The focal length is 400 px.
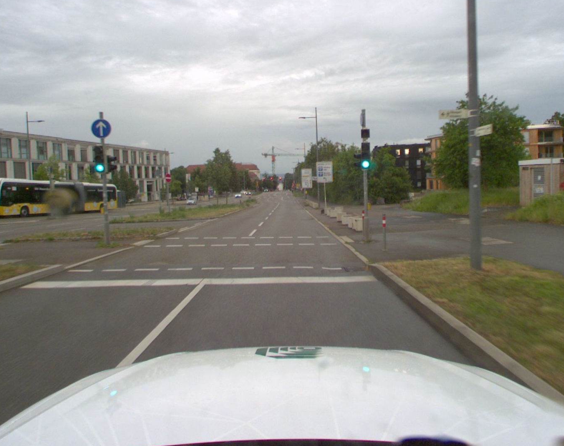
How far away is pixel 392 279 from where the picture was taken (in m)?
6.85

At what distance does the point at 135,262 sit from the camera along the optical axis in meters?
9.67

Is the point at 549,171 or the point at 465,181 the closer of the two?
the point at 549,171

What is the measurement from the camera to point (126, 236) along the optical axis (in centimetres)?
1497

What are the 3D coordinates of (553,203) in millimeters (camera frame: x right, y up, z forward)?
(10466, 783, 15523)

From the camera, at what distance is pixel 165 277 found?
25.9 ft

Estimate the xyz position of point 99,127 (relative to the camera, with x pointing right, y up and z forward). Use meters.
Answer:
(-5.63, 2.91, 12.30)

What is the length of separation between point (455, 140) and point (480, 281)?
2049 cm

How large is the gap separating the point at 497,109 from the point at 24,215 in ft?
127

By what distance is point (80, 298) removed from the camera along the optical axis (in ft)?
20.2

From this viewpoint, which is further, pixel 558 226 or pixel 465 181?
pixel 465 181

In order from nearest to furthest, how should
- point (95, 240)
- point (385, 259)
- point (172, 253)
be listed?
point (385, 259) < point (172, 253) < point (95, 240)

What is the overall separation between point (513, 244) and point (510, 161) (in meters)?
16.6

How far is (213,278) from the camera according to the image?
7604mm

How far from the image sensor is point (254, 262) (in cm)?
936

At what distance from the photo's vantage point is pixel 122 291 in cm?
674

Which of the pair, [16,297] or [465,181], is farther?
[465,181]

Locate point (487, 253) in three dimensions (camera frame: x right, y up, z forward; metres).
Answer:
(4.73, -0.66, 9.37)

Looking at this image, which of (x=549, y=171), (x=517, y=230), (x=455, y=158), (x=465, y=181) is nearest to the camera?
(x=517, y=230)

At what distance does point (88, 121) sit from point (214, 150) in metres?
33.0

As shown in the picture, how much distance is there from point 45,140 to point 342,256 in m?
83.4

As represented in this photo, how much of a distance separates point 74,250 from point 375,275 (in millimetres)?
8747

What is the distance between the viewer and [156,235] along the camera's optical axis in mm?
15106
